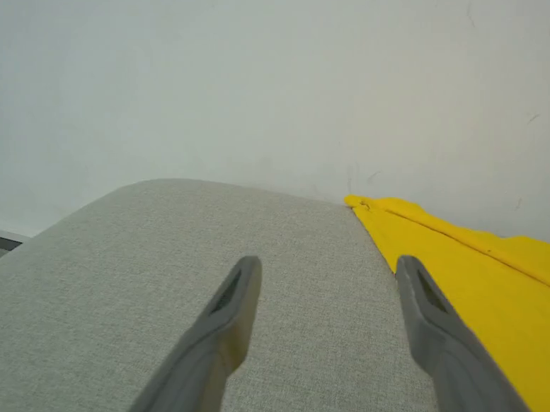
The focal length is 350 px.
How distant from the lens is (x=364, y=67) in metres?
0.46

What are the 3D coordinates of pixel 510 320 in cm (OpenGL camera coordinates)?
(17.8, -8.8, -23.6)

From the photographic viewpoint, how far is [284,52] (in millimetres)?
492

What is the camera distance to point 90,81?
621mm

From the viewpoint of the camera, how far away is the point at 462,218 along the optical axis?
19.98 inches

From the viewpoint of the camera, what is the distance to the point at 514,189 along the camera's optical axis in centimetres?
45.7

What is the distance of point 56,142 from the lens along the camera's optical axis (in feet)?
2.33

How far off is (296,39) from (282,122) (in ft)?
0.39

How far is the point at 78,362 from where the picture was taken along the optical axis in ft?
0.76

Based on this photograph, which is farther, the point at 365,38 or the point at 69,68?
the point at 69,68

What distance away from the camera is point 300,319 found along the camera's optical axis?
0.815 ft

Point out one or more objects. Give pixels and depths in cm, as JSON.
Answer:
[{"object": "pale wall", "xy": [314, 77], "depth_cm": 49.2}]

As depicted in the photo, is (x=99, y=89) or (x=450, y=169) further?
(x=99, y=89)

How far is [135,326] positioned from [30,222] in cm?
74.8

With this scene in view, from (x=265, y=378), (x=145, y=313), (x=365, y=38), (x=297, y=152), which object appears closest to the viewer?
(x=265, y=378)

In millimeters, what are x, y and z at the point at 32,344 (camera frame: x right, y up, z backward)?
(-155, -90, -247)

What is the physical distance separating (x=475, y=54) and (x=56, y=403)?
516mm

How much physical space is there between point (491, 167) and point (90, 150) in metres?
0.68
